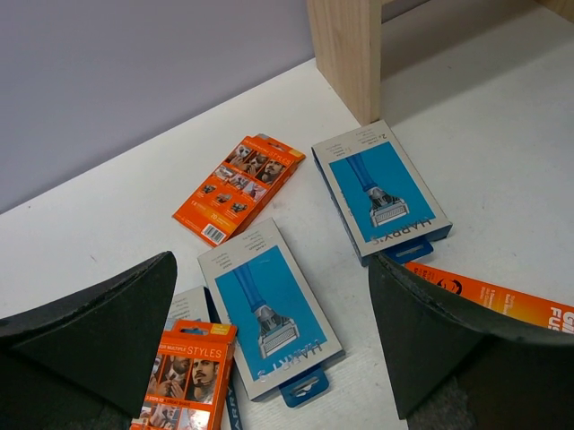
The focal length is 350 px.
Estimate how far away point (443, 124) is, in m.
0.521
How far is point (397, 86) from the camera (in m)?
0.577
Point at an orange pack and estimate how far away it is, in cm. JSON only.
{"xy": [244, 183], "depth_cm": 51.3}
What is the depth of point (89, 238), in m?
0.559
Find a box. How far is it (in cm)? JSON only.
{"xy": [389, 212], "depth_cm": 43.4}
